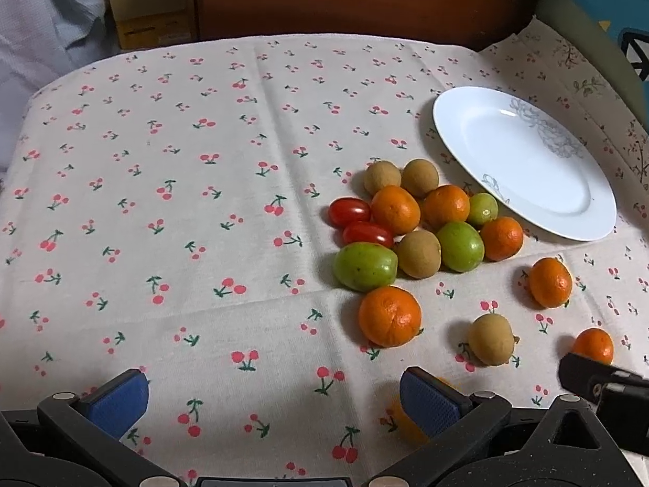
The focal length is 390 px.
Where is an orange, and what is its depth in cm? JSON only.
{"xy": [389, 312], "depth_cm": 18.9}
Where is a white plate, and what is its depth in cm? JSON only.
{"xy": [517, 151], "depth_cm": 30.3}
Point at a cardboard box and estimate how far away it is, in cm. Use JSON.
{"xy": [147, 1], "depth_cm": 46.9}
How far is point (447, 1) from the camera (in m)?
0.37
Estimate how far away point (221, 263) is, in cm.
23.0
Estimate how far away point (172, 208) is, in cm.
25.1
